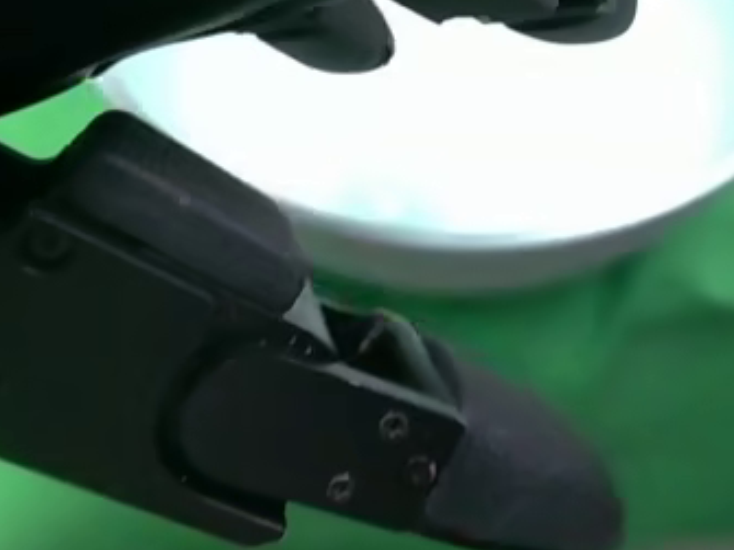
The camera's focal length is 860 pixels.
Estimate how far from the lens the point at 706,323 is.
261 millimeters

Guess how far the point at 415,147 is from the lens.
279 millimeters

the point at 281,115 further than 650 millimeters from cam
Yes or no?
No

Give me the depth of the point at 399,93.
288 millimeters

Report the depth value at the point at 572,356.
258 millimeters

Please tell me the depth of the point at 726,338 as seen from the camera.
261 millimeters

